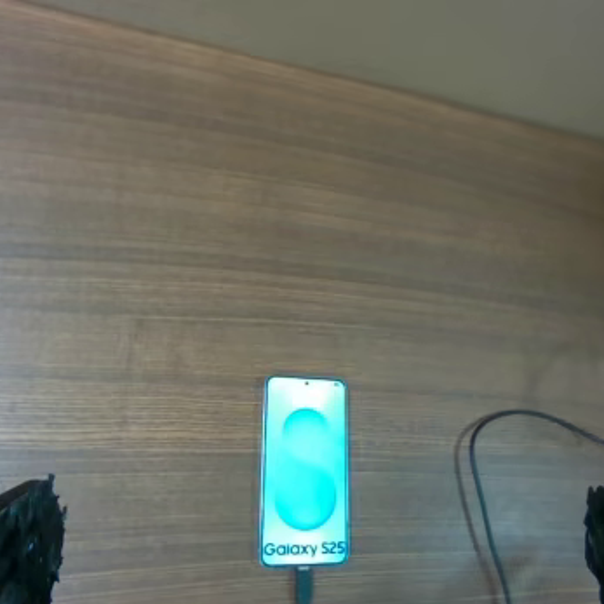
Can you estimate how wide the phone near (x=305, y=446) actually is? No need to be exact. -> About 7 centimeters across.
